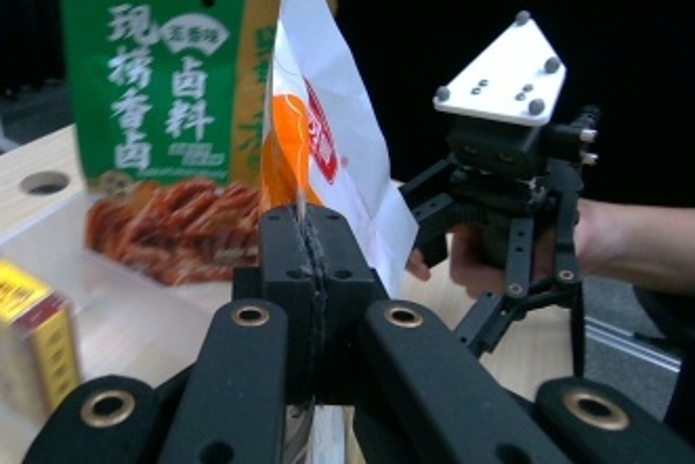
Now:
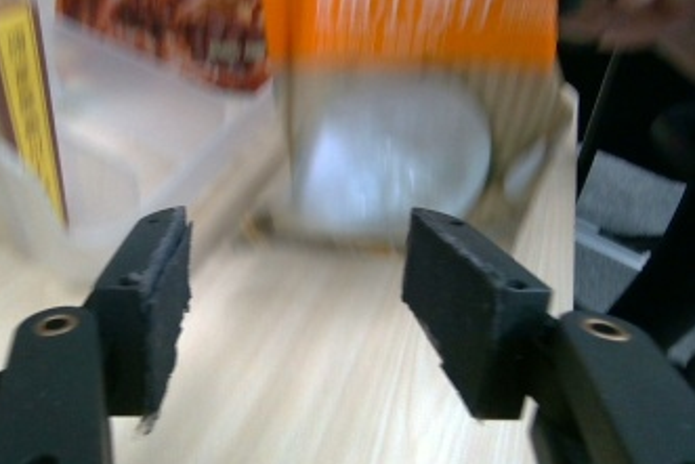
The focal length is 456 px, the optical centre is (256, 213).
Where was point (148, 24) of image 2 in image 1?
[161, 242]
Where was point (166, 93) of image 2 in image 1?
[178, 310]
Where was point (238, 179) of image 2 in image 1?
hidden
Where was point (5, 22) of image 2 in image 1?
[45, 327]
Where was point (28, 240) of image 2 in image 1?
out of view
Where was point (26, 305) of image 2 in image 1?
out of view
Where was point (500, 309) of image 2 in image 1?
on the gripper
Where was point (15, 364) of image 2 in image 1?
on the gripper
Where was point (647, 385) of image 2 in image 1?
on the gripper
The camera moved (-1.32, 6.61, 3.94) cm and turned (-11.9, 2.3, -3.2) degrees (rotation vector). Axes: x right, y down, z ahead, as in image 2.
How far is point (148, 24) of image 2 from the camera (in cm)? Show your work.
Same point in image 1: (161, 242)
Lens distortion: small
Without the rotation = (161, 242) rotated by (11.9, -2.3, 3.2) degrees = (142, 141)
Disparity in y = 141 - 24 = 117 px
Pixels from centre = 141 - 213 = -72 px
Depth = (focal length · move down - pixels from centre · move ahead) / disparity = (456 · 6.61 - (-72) · 3.94) / 117 = (3014.16 - (-283.68)) / 117 = 3297.84 / 117 = 28.2 cm
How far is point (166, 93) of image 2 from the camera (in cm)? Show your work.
Same point in image 1: (178, 310)
Lens distortion: small
Without the rotation = (178, 310) rotated by (11.9, -2.3, 3.2) degrees = (158, 209)
Disparity in y = 209 - 93 = 116 px
Pixels from centre = 209 - 213 = -4 px
Depth = (focal length · move down - pixels from centre · move ahead) / disparity = (456 · 6.61 - (-4) · 3.94) / 116 = (3014.16 - (-15.76)) / 116 = 3029.92 / 116 = 26.1 cm
